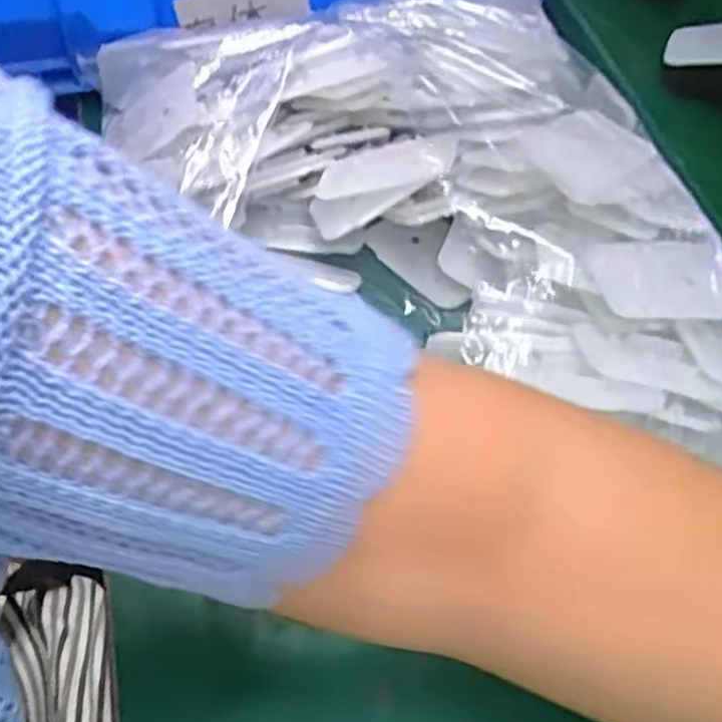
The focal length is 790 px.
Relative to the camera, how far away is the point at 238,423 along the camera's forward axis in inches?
5.90

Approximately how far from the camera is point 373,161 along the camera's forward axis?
402 millimetres

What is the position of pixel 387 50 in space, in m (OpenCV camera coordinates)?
(0.012, -0.151, 0.400)

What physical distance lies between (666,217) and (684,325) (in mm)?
52

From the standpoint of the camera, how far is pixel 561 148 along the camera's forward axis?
38.2 centimetres

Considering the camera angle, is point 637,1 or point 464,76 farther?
point 637,1

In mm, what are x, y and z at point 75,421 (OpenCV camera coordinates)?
(-51, 11, 137)

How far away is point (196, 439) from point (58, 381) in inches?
1.06

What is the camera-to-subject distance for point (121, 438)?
0.462 ft

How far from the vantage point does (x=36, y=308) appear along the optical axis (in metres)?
0.131

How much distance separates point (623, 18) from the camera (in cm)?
69.2

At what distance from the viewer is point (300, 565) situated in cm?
17.5

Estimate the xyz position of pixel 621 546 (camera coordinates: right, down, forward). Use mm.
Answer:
(59, 42, 181)

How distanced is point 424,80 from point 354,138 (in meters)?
0.050

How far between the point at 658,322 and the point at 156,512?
26.5 centimetres

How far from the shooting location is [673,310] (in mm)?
350

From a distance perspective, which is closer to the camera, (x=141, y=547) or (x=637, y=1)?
(x=141, y=547)

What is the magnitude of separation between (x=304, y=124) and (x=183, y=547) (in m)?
0.300

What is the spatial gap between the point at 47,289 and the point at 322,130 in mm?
312

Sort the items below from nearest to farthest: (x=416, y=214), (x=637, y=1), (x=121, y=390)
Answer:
(x=121, y=390), (x=416, y=214), (x=637, y=1)

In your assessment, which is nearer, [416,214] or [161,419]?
[161,419]

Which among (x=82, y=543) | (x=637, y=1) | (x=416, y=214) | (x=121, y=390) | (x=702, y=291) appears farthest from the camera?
(x=637, y=1)

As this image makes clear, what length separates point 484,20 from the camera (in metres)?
0.424
